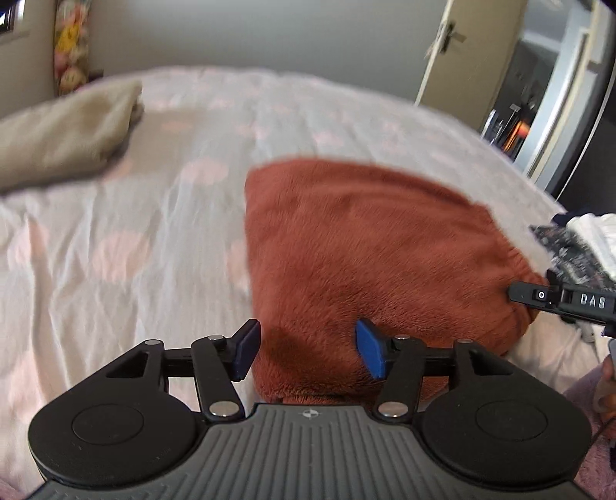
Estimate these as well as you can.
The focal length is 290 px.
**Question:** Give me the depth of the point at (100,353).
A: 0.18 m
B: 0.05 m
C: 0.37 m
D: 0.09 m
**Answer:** A

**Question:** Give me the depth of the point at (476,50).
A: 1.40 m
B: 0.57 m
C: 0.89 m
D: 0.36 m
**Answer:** A

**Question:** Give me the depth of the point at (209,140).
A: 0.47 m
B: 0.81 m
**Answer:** A

